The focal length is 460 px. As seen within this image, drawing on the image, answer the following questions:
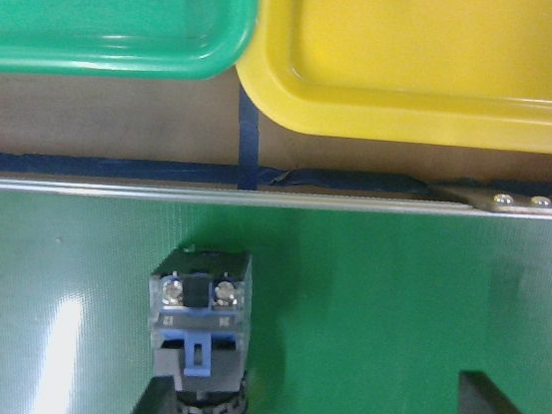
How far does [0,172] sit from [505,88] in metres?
0.26

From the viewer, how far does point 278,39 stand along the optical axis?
20.8cm

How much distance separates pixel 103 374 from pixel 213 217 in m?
0.08

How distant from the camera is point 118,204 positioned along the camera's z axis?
0.17 meters

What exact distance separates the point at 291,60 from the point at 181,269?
0.12 m

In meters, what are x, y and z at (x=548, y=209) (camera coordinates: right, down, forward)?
(0.101, 0.001, 0.170)

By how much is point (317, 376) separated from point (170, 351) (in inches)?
2.57

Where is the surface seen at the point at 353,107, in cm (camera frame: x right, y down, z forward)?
(3.4, -4.4, 20.3)

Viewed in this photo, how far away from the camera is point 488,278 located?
174mm

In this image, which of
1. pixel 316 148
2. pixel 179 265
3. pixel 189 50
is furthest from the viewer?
pixel 316 148

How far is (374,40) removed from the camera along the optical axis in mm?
223

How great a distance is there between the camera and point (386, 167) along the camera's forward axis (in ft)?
0.77

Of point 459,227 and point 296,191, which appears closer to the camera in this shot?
point 459,227

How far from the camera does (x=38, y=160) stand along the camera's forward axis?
238mm

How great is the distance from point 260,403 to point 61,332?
83 mm

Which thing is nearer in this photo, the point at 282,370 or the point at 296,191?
the point at 282,370

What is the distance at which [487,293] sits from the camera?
6.89 inches

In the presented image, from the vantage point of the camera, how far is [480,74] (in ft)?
0.74

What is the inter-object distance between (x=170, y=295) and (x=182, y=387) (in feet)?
0.10

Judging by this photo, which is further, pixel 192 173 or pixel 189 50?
pixel 192 173

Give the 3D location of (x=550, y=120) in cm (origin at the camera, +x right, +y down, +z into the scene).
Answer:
(12.3, -3.9, 20.8)

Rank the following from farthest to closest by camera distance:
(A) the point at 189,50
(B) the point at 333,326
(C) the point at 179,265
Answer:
(A) the point at 189,50 > (B) the point at 333,326 > (C) the point at 179,265

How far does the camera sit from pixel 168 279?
0.480 ft
